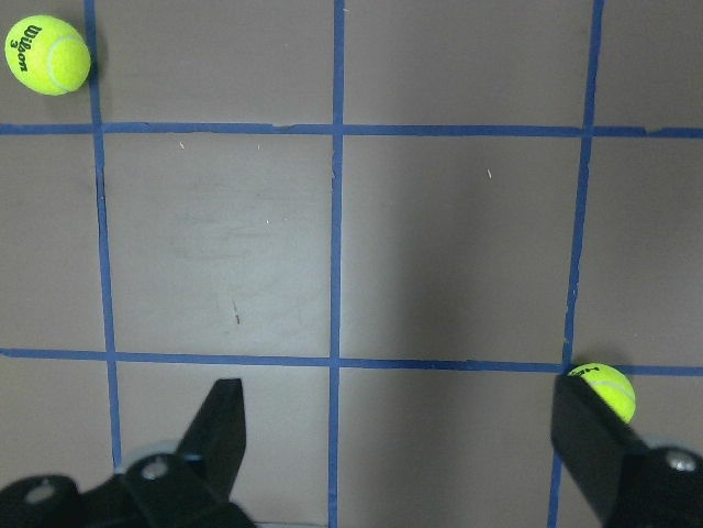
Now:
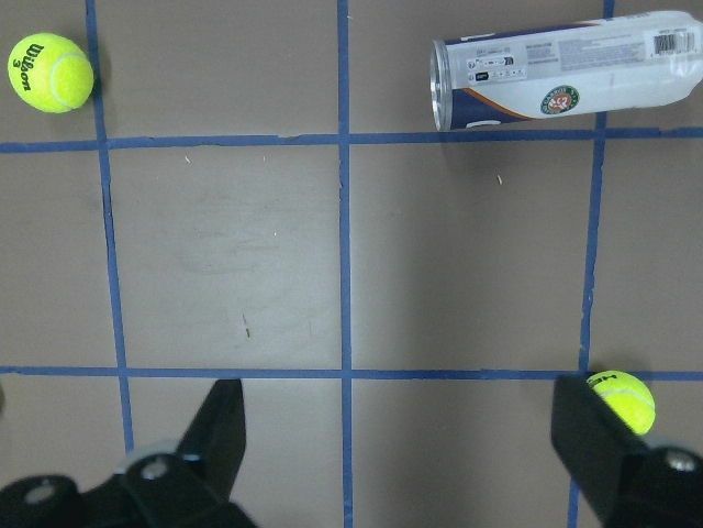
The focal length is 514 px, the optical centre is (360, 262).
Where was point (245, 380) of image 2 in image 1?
[235, 367]
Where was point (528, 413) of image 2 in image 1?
[512, 404]
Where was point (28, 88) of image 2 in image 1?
[24, 69]
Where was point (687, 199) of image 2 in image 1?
[670, 198]
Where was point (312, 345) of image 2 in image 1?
[301, 333]
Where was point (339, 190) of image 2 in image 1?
[332, 180]
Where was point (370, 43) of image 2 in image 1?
[366, 36]
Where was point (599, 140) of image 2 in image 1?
[586, 138]
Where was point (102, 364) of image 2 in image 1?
[90, 348]
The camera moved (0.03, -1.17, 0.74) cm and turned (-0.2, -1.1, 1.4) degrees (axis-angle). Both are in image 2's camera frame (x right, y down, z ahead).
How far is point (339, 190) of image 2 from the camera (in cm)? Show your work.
Same point in image 1: (332, 180)
Lens distortion: small
With the camera's turn undone = (332, 180) rotated by (0.2, 1.1, -1.4) degrees = (340, 179)
Disparity in y = 179 - 190 = -11 px
Pixels from centre = 179 - 262 = -83 px
Depth = (focal length · move down - pixels from centre · move ahead) / disparity = (514 · (-1.17) - (-83) · 0.74) / (-11) = (-601.38 - (-61.42)) / (-11) = -539.96 / (-11) = 49.1 cm
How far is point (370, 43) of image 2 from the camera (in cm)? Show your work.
Same point in image 1: (366, 36)
Lens distortion: small
With the camera's turn undone = (366, 36) rotated by (0.2, 1.1, -1.4) degrees = (370, 34)
Disparity in y = 34 - 43 = -9 px, too small to triangulate
Depth by eye ≈ 47.1 cm
